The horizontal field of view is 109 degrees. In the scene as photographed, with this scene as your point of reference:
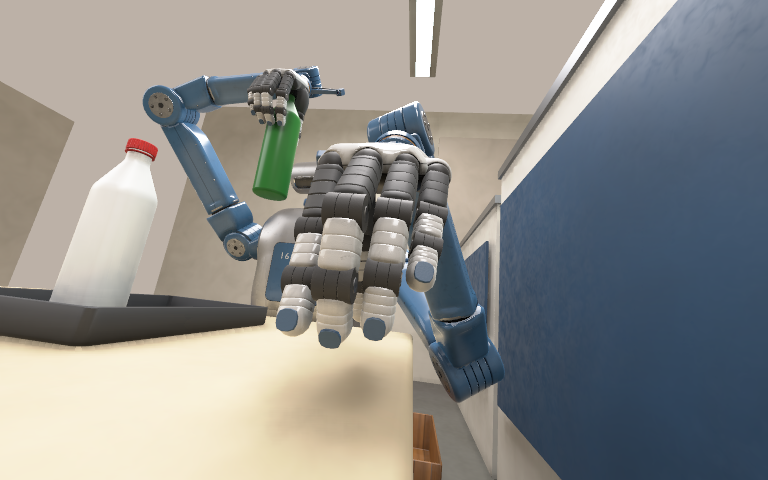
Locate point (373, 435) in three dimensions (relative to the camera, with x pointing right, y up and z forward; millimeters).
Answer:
(-5, -100, 142)

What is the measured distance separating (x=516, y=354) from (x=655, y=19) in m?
1.24

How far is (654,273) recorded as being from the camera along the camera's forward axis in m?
0.58

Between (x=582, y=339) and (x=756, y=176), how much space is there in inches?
21.64

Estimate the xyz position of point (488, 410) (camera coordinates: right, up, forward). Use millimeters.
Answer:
(673, -1099, 1793)

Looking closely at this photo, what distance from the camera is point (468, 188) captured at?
152.75 inches

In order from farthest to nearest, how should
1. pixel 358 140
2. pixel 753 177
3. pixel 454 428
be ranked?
pixel 358 140
pixel 454 428
pixel 753 177

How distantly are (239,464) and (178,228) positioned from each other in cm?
542.1

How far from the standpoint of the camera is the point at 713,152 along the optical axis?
486mm

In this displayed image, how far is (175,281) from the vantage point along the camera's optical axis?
13.920 ft

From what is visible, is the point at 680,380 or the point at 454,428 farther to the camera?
the point at 454,428

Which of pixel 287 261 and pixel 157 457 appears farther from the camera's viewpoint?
pixel 287 261

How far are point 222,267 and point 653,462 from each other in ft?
15.51

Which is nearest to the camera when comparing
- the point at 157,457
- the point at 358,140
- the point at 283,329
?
the point at 157,457

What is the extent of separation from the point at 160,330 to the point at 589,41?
137.4 cm

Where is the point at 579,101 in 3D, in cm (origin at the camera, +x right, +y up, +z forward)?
(70.9, 50.2, 101.0)

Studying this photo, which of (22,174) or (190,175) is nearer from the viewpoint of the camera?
(190,175)

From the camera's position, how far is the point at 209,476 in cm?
9.8

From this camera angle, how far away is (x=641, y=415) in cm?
58.8

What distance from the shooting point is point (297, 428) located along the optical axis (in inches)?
5.53

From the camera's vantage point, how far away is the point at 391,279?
0.479ft

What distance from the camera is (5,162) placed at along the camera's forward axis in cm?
440.4

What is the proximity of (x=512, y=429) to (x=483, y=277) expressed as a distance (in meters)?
0.95
